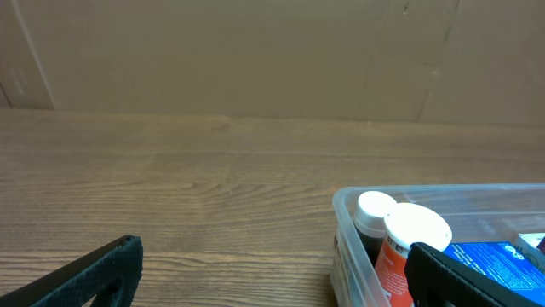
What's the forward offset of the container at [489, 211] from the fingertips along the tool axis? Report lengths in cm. 15.1 cm
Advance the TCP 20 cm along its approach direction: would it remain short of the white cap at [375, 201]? nope
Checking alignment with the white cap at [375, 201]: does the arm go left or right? right
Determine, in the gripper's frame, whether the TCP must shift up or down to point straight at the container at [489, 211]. down
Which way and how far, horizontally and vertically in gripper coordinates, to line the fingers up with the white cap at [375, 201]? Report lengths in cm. 7.6 cm right / 4.9 cm down
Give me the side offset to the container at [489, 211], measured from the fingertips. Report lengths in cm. 21.7 cm right
